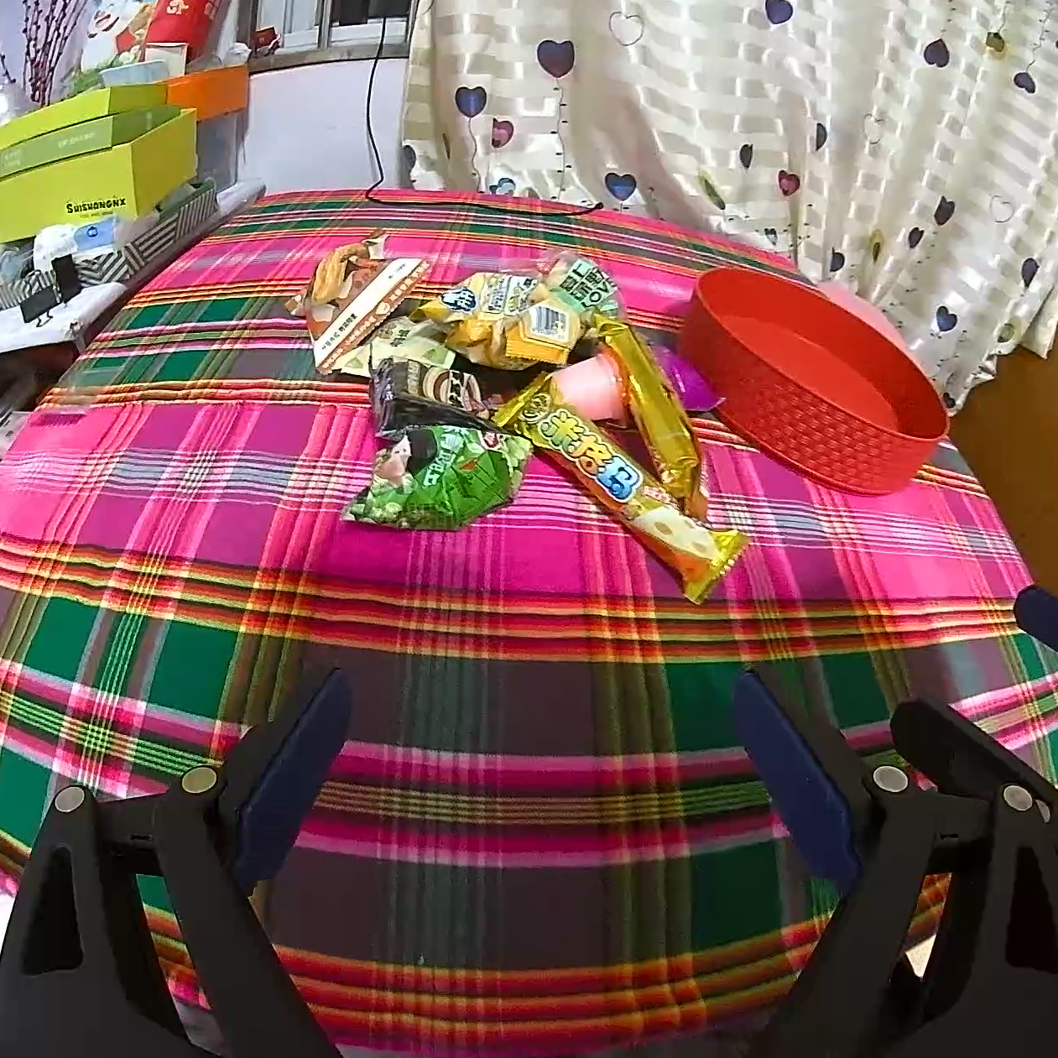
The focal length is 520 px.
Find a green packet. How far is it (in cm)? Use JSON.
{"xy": [441, 476], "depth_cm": 20.6}
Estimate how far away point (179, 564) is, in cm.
18.6
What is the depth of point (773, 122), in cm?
53.9
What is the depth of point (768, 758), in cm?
8.9
